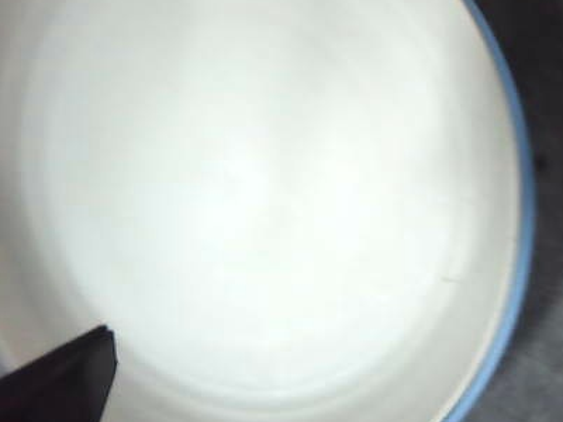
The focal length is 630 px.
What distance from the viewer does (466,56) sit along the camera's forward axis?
16.2 centimetres

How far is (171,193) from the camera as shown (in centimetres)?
23.6

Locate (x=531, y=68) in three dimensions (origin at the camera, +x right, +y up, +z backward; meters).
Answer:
(0.070, 0.040, -0.173)

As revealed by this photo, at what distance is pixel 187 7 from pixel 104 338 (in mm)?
134

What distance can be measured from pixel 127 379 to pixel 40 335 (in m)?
0.04

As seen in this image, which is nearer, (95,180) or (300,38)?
(300,38)

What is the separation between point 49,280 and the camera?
26.5 cm

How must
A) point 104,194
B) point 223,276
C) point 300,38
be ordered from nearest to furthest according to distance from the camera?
point 300,38 < point 223,276 < point 104,194

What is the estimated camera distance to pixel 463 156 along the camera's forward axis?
0.565 ft

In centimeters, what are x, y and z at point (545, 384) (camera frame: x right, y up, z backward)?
(7.8, -5.1, -18.2)

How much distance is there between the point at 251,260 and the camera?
0.734 ft

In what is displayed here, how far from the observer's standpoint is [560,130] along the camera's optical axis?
171 millimetres

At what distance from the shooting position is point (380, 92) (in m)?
0.19

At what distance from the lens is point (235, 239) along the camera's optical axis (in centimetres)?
22.6

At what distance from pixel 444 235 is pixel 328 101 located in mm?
57

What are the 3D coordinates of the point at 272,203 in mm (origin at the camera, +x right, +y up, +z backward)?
(-3, 3, -216)

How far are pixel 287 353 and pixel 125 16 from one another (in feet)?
0.43

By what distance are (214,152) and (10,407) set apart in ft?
0.45

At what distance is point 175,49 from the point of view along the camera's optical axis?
22.5cm

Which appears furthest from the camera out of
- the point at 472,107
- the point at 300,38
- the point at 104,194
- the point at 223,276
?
the point at 104,194

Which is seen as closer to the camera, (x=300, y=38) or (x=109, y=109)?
(x=300, y=38)

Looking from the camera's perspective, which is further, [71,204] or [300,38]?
[71,204]

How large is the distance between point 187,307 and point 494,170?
128mm
